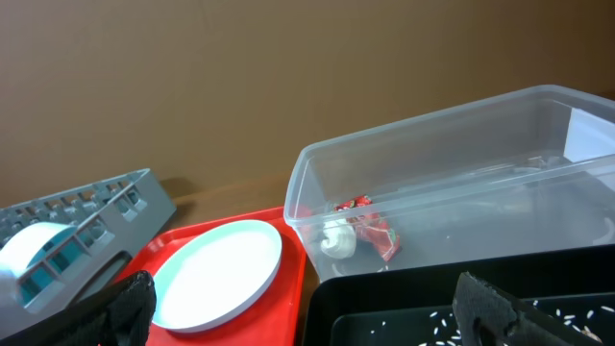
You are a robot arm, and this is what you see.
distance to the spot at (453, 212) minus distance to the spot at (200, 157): -40 centimeters
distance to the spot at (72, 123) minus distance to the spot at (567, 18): 19 centimeters
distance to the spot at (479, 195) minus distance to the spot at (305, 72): -31 centimeters
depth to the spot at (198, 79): 58 centimeters
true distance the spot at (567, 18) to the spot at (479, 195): 43 centimeters
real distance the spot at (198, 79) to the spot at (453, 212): 50 centimeters
